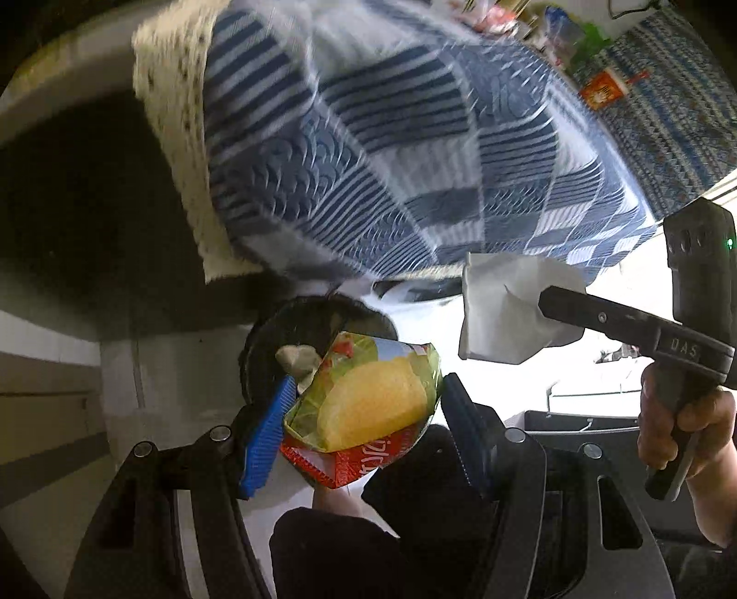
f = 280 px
What is the depth value of the crumpled snack bag at (368, 406)? Measure in inches. Leave out the unit.
3.9

What is the depth value of the dark round bin at (295, 332)? Measure in inches. Leave out the unit.
16.6

What is the depth value of the tissue at (501, 314)? Measure in inches. Leave out the unit.
6.0

What is the depth value of the spot at (360, 398)? Measure in inches. Leave out the unit.
3.9

What is the depth value of the spot at (433, 324)? Measure in inches. Leave out the unit.
43.2

What is the depth value of the spot at (325, 157)? Measure in inches. Leave out the unit.
5.8

